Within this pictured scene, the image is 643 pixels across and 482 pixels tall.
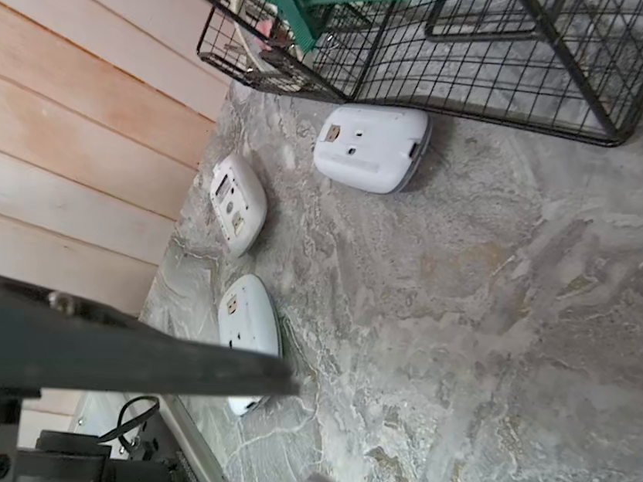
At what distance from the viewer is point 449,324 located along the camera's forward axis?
11.41 inches

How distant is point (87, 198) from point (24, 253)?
9.4 centimetres

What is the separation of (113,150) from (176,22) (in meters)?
0.160

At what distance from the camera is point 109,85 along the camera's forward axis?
0.605m

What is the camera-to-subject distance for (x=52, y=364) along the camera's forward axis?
8.0cm

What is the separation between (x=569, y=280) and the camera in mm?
246

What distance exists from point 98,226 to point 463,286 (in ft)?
1.619

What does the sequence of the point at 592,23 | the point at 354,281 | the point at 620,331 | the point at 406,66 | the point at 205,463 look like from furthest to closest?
the point at 205,463
the point at 406,66
the point at 354,281
the point at 592,23
the point at 620,331

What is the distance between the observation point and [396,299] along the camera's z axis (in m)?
0.326

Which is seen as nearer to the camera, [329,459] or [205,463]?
[329,459]

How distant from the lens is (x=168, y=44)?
627 millimetres

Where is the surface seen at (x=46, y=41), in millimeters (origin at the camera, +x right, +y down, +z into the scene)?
(-296, -199, 566)

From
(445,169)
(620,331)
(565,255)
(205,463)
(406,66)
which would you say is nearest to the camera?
(620,331)

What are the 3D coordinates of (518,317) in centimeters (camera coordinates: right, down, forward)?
(9.9, 3.6, 26.0)

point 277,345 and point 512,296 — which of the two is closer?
point 512,296

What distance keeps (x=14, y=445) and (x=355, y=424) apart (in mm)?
225

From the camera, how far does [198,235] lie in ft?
1.895

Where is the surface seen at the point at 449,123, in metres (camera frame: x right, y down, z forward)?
(0.081, -0.069, 0.336)

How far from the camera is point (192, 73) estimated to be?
2.132 feet

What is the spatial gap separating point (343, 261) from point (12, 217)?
1.396ft

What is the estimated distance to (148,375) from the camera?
8.4 centimetres

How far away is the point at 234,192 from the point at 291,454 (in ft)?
0.744

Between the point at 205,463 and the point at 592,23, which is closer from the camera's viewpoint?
the point at 592,23
